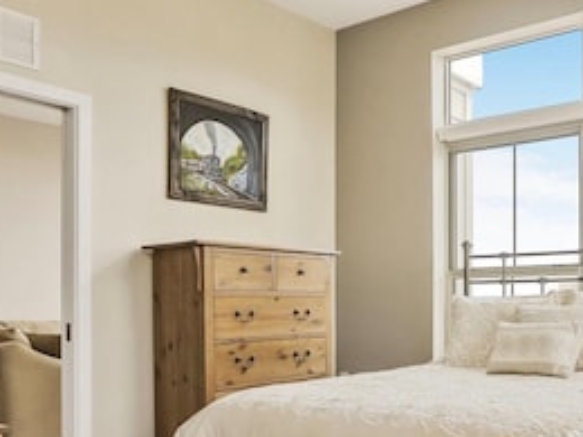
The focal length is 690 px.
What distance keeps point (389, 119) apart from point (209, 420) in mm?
2939

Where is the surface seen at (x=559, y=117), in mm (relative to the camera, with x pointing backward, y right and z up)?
(-4000, 1612, 607)

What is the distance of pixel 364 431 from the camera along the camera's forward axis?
1975 mm

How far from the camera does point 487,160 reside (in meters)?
4.54

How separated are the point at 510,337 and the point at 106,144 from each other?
90.8 inches

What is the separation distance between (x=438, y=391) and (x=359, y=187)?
278cm

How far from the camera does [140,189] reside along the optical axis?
3991 mm

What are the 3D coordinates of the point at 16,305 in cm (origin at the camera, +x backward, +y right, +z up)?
(-719, -257, -87)

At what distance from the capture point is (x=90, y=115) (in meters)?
3.82

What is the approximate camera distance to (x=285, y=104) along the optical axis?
4.83 metres

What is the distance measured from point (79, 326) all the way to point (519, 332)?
2168mm

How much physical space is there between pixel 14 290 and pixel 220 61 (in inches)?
153

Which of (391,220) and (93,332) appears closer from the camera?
(93,332)

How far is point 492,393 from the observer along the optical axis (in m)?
2.25

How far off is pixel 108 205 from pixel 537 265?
2.49 metres

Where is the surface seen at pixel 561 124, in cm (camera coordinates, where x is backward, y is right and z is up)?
(-404, 164, 57)

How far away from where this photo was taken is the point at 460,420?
5.99 feet

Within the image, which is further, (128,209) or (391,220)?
(391,220)

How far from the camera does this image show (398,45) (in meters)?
4.86

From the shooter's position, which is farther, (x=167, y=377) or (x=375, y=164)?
(x=375, y=164)

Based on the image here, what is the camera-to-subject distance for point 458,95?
4706mm
